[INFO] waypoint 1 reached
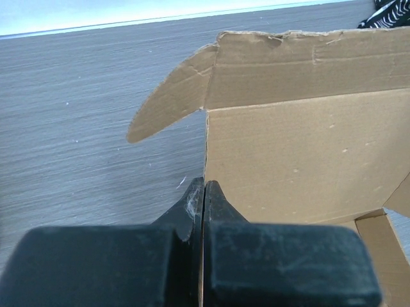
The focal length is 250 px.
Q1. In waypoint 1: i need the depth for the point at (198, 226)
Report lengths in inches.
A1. approx. 3.3 inches

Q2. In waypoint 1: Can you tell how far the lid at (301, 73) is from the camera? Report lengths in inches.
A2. approx. 5.5 inches

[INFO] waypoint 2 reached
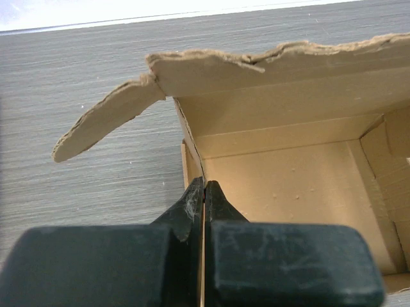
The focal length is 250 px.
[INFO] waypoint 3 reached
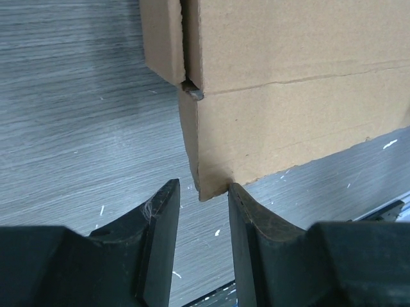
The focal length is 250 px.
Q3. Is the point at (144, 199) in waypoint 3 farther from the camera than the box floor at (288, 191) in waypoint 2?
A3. no

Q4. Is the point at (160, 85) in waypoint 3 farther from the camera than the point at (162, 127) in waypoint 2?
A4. no

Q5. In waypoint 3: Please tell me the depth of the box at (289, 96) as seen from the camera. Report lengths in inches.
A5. approx. 5.4 inches

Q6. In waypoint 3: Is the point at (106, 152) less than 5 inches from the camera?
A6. no

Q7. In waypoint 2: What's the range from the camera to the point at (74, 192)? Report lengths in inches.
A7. approx. 13.2 inches

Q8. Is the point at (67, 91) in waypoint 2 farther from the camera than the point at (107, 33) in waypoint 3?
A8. yes

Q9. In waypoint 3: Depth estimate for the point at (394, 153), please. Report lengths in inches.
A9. approx. 16.0 inches

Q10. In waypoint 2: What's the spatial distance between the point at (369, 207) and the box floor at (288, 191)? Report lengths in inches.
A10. approx. 4.2 inches

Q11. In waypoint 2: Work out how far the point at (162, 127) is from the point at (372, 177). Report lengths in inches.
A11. approx. 11.7 inches

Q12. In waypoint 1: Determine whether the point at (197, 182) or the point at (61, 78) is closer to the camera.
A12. the point at (197, 182)

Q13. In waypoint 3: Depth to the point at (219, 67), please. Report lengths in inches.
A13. approx. 4.3 inches

